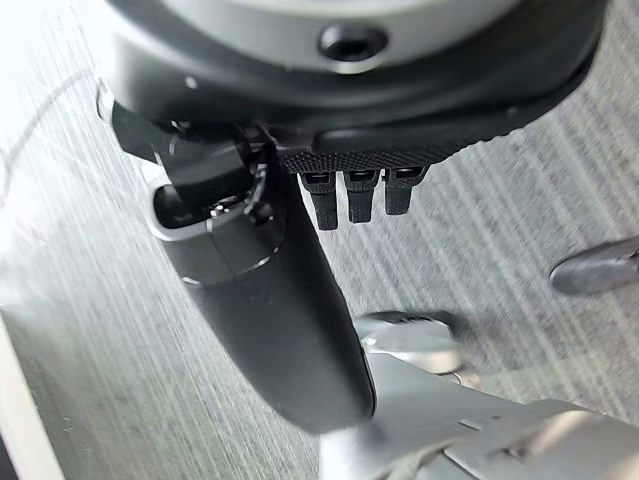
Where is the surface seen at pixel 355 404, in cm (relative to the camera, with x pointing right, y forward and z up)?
(1.8, 14.1, -7.2)

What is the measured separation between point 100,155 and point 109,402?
891 millimetres

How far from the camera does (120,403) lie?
3.621 ft

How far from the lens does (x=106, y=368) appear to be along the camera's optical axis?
1.122 meters

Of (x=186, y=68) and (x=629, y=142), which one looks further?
(x=629, y=142)

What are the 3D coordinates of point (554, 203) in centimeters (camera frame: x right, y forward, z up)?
(42.1, 53.8, 8.3)

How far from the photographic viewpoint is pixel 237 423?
0.876 meters

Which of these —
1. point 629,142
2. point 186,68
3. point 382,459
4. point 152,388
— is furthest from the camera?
point 152,388

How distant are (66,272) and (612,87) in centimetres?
164.4

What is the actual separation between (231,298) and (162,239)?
0.074 feet

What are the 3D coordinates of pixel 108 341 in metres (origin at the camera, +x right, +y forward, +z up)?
(-0.762, 1.102, -0.332)

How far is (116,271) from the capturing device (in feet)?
3.415

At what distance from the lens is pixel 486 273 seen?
589mm

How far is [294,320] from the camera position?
0.093 m

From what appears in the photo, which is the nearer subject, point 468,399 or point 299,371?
point 299,371

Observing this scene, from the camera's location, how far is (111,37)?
0.049 metres

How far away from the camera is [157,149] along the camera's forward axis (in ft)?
0.220

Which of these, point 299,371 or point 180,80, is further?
point 299,371

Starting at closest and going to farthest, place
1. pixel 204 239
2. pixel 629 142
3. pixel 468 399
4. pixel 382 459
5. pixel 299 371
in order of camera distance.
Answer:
pixel 204 239
pixel 299 371
pixel 382 459
pixel 468 399
pixel 629 142

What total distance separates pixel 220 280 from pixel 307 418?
0.089 meters

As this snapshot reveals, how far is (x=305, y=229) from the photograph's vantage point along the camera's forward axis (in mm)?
90

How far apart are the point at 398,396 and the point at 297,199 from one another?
190mm

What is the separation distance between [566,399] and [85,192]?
1453 millimetres
